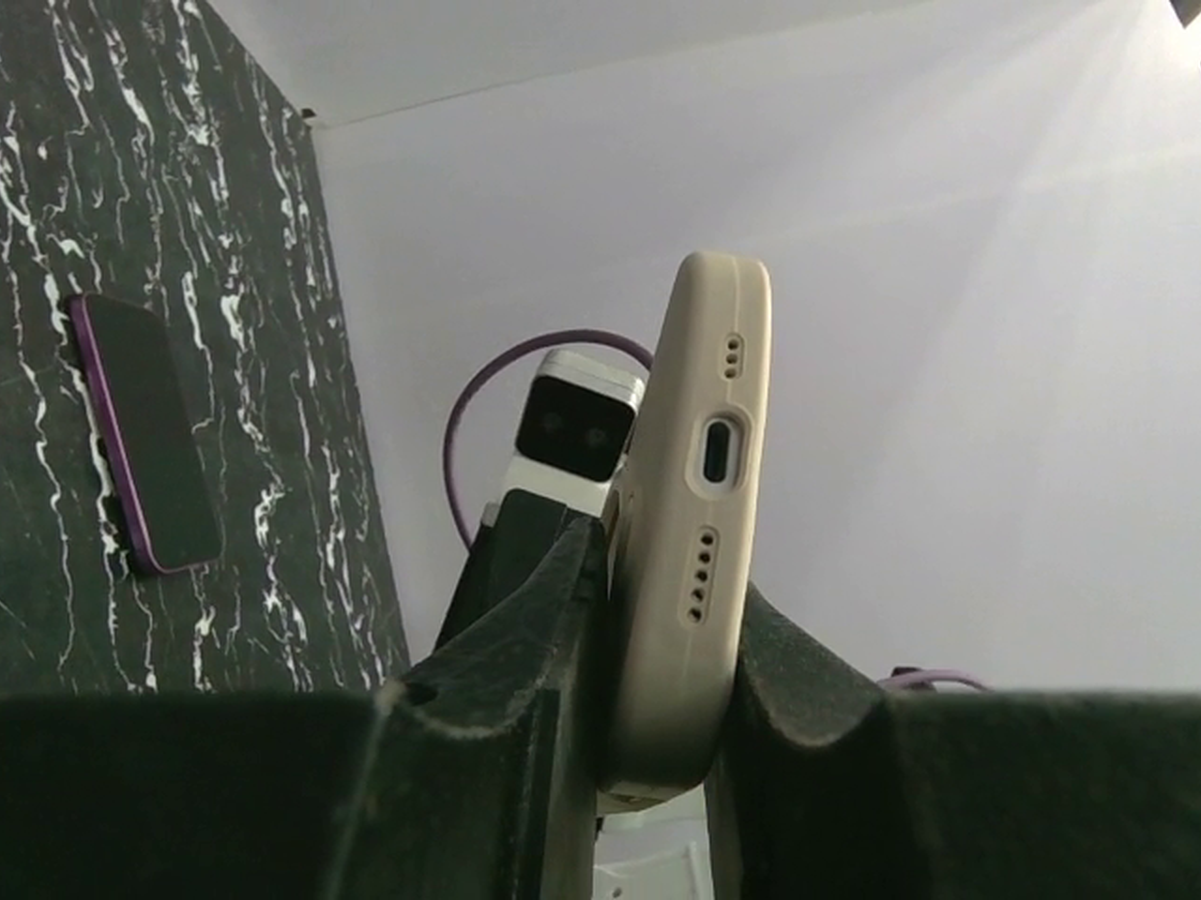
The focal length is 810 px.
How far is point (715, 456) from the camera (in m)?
0.11
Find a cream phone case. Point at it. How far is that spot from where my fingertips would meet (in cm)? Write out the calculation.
Where the fingertips would meet: at (653, 554), depth ≈ 14.9 cm
Cream phone case: at (693, 471), depth ≈ 10.3 cm
Ahead = object depth − fingertip depth = 10.3 − 14.9 = -4.6 cm
Right of the fingertips ≈ 0.6 cm
Down from the fingertips ≈ -1.6 cm
Total distance = √(ahead² + right² + down²) = √((-4.6)² + 0.6² + (-1.6)²) = 4.9 cm
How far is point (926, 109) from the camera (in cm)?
85.8
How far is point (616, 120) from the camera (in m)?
0.88
